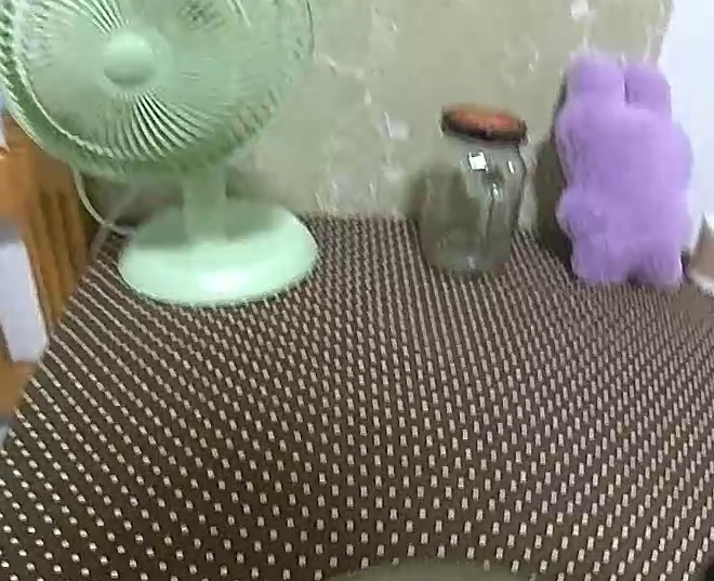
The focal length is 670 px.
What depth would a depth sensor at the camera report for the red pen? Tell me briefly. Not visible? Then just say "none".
none

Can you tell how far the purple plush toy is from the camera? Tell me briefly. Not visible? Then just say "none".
I'd estimate 56.6 cm.

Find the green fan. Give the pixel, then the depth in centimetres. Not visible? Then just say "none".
(164, 91), 39.3 cm

